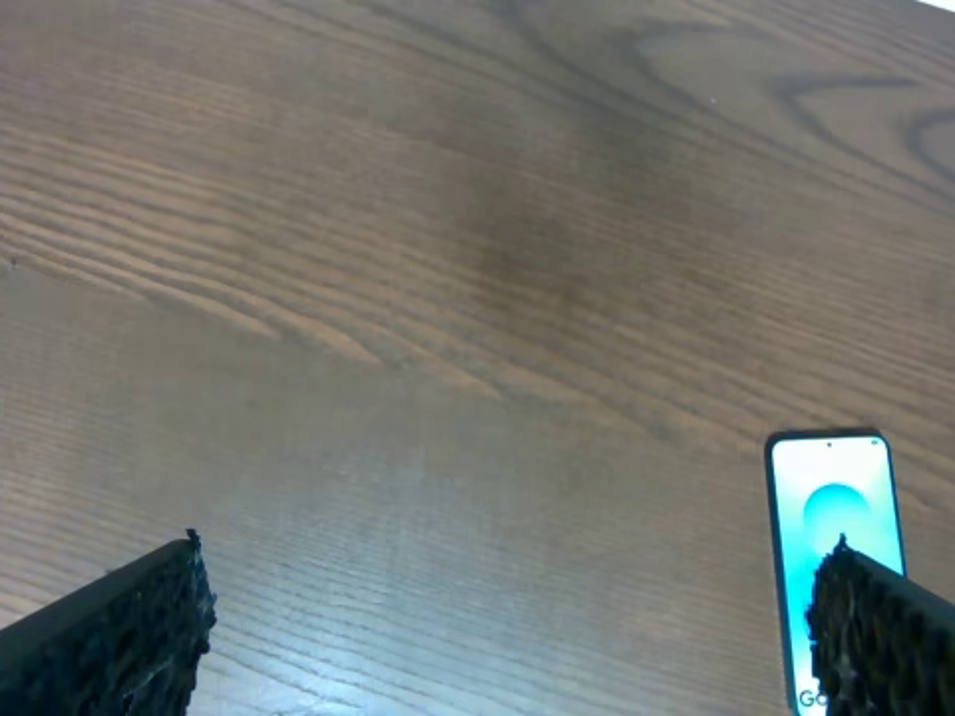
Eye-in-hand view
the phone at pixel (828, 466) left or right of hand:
right
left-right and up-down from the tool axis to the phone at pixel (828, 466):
18.3 cm right, then 15.2 cm down
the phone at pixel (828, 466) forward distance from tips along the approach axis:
24.3 cm
